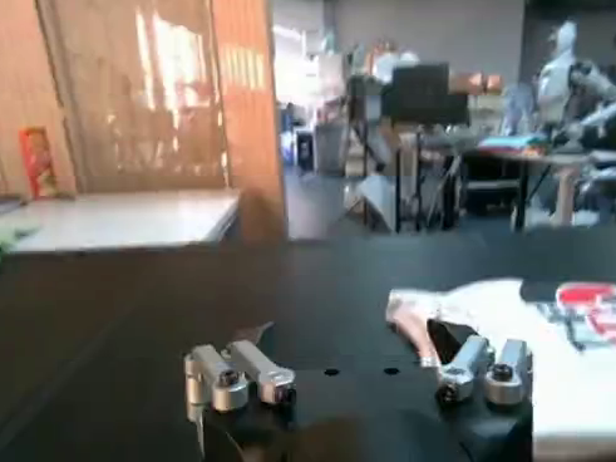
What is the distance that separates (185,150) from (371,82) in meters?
2.28

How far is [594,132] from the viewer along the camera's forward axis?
273.1cm

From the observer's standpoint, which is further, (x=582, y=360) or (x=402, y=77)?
(x=402, y=77)

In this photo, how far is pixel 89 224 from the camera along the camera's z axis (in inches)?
38.47

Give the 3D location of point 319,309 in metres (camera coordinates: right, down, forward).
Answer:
(0.014, 0.093, 0.489)

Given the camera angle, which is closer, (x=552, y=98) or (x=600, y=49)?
(x=552, y=98)

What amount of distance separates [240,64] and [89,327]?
3.115 feet

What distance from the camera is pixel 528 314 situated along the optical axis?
394mm

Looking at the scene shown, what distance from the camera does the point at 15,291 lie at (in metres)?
0.60

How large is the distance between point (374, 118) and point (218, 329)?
10.398 feet

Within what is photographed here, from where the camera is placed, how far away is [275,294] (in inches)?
21.10

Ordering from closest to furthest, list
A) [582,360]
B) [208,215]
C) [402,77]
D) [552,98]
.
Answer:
[582,360] → [208,215] → [402,77] → [552,98]

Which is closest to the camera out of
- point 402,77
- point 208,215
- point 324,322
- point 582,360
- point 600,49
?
point 582,360

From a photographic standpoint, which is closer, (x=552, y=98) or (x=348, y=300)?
(x=348, y=300)

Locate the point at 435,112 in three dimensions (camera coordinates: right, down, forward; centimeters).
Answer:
(75.6, -69.9, 239.7)

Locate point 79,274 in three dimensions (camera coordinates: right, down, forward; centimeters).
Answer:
(-34.6, 6.6, 64.8)

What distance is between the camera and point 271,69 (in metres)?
1.08

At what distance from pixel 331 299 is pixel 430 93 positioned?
7.174ft

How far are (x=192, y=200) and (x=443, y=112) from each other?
1.74 m

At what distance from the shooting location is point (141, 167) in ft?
4.89

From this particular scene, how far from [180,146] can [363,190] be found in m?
2.40

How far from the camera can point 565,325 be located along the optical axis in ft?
1.21

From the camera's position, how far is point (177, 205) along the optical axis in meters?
1.14
